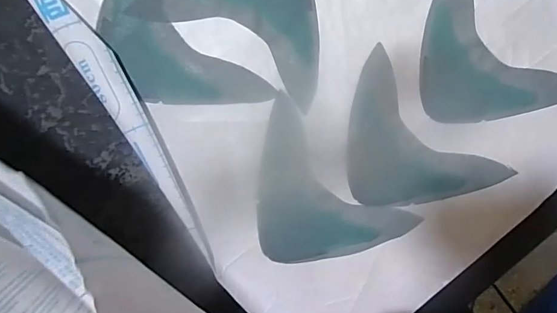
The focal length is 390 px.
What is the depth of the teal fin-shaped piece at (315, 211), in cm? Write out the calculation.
Opposite edges: (276, 97), (417, 226)
Physical span ≈ 17.8 cm
Apparent span = √((417 − 276)² + (226 − 97)²) = 191 px
Depth = focal length × physical span / apparent span = 390 × 17.8 / 191 = 36.3 cm
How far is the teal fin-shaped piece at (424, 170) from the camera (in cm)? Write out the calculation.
Opposite edges: (371, 50), (507, 179)
Physical span ≈ 17.9 cm
Apparent span = √((507 − 371)² + (179 − 50)²) = 187 px
Depth = focal length × physical span / apparent span = 390 × 17.9 / 187 = 37.3 cm
